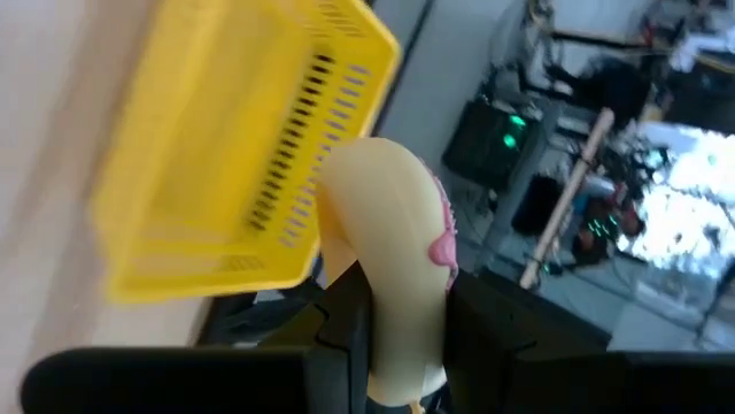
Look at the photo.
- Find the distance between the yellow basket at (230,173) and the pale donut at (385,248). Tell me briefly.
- approx 6.5 inches
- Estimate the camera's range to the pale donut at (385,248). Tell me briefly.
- Roughly 3.4 inches.
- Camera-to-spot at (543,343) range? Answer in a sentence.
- I'd estimate 2.4 inches.
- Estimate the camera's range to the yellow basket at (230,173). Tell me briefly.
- Approximately 8.8 inches.
